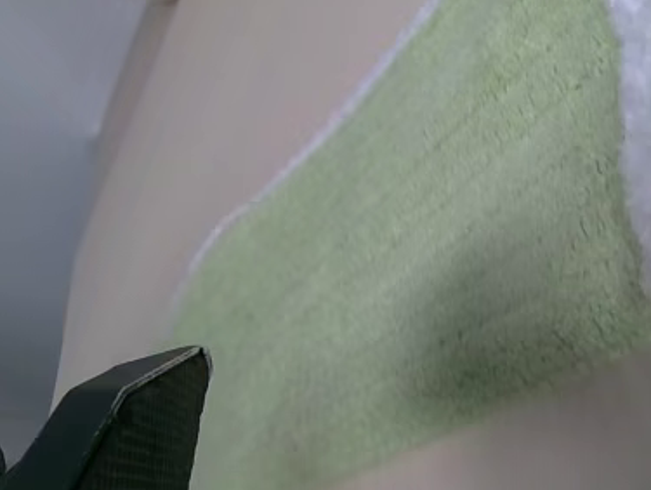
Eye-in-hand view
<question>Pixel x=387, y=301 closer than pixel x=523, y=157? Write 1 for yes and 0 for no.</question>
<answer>0</answer>
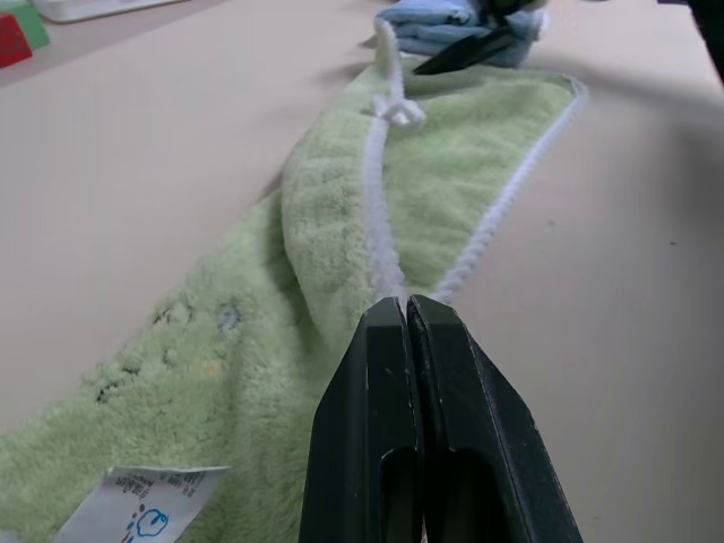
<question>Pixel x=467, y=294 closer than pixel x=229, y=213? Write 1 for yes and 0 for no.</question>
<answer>1</answer>
